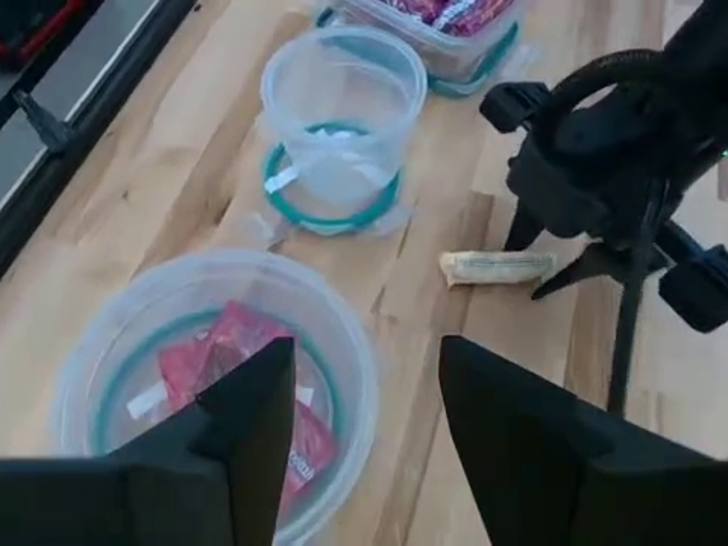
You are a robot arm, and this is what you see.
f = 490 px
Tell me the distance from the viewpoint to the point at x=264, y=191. ~38.7 cm
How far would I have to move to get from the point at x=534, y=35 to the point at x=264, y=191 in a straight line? ~30.7 cm
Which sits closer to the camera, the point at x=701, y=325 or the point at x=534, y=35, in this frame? the point at x=701, y=325
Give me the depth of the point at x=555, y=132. ~25.3 cm
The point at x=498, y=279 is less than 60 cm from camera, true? yes
